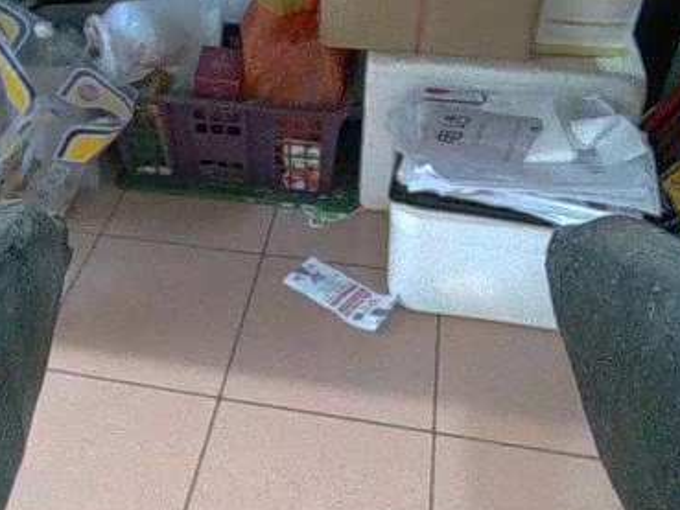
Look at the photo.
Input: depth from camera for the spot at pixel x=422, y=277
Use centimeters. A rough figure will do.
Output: About 102 cm
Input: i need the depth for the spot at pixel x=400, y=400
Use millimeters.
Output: About 967 mm
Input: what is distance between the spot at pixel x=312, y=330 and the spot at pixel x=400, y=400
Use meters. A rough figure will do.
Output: About 0.15 m
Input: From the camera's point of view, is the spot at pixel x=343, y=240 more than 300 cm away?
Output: No
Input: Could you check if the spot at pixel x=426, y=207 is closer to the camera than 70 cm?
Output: No
